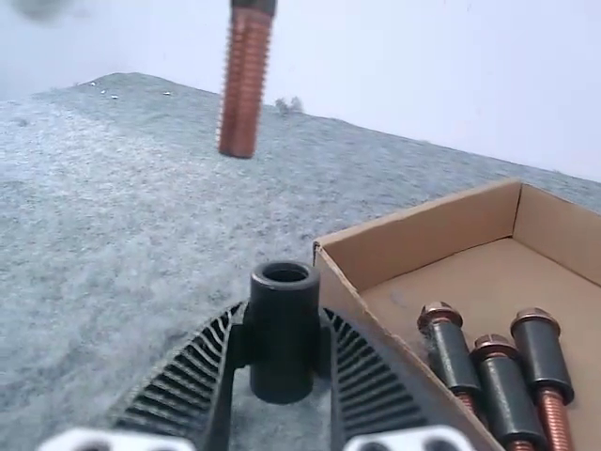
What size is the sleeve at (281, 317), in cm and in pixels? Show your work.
Physical size ≈ 4.1 cm
Opposite edges: (281, 261), (281, 403)
Size in the image = 403 - 261 = 142 px
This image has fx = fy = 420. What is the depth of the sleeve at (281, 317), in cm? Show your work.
Depth = focal length · physical size / size in the image = 420 · 4.1 / 142 = 12.1 cm
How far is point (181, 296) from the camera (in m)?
0.23
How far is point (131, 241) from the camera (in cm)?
27.4
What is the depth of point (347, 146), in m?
0.42
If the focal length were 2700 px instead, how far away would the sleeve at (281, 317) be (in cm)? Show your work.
Depth = focal length · physical size / size in the image = 2700 · 4.1 / 142 = 78.0 cm
